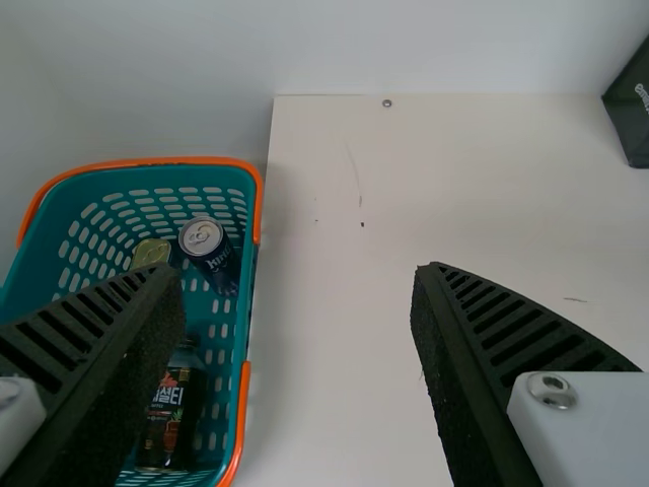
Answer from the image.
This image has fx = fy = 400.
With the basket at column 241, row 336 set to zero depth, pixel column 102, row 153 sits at 32.2 cm.
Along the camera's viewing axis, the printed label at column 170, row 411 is 47.5 cm out.
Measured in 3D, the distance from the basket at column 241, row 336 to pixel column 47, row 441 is 32.1 cm.
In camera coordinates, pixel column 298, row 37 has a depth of 51.6 cm.
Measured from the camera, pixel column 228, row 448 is 33.3 cm away.
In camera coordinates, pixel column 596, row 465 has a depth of 5.4 cm.
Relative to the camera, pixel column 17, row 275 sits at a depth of 41.9 cm.
